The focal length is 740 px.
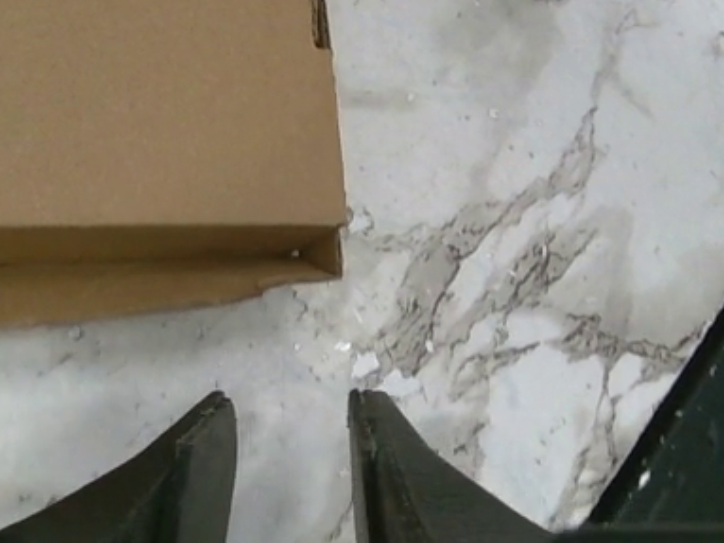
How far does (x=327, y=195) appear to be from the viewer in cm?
16.3

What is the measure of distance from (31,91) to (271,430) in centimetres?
9.4

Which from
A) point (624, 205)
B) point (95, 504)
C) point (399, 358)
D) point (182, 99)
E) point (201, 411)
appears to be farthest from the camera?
point (624, 205)

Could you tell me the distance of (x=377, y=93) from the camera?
0.212m

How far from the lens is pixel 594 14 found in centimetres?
25.4

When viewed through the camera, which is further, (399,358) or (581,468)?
(581,468)

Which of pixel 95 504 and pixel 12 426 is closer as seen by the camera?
pixel 95 504

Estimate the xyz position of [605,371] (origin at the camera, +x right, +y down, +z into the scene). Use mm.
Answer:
(76, 31, 232)

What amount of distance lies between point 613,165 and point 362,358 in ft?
0.367

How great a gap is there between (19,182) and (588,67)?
0.607ft

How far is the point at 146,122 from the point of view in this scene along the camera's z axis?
14.8 centimetres

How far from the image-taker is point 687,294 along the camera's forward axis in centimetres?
25.3

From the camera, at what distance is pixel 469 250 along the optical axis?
0.217 metres

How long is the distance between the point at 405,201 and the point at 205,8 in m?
0.078

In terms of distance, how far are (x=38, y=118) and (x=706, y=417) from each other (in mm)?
222

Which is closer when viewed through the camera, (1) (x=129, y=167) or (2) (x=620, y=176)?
(1) (x=129, y=167)

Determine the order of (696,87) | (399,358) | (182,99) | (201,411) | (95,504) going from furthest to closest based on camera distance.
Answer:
1. (696,87)
2. (399,358)
3. (182,99)
4. (201,411)
5. (95,504)

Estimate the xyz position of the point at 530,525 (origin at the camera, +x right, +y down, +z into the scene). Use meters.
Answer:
(0.018, 0.028, 0.080)

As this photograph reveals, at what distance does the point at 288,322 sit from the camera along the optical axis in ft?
0.620

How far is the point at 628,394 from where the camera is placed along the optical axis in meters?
0.235

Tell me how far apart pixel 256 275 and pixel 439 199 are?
0.245 ft

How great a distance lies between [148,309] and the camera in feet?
0.486

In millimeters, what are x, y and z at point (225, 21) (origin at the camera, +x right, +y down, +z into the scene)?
(-29, -53, 160)
